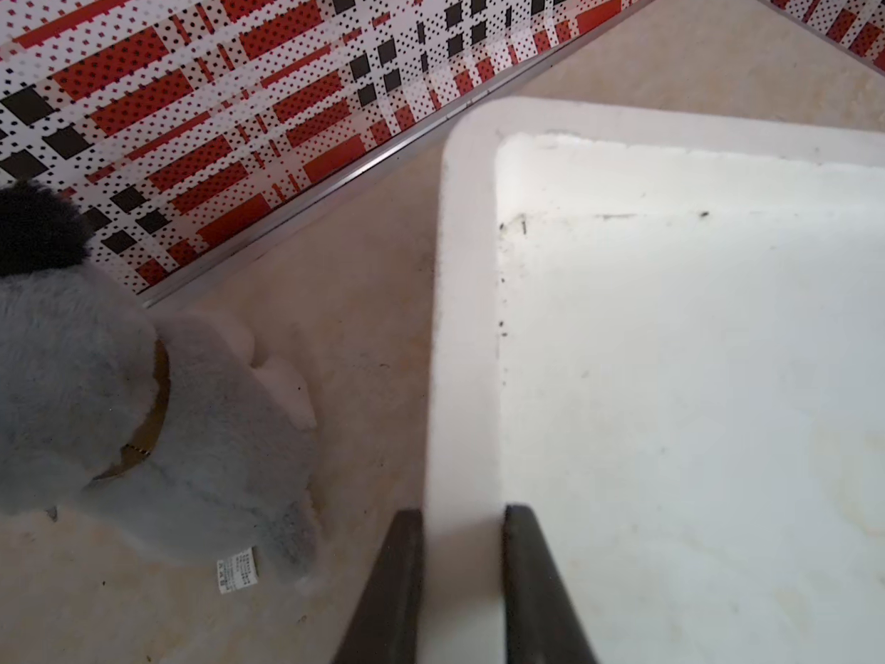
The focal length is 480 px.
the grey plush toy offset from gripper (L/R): left by 7.0 inches
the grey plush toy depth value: 7.5 inches
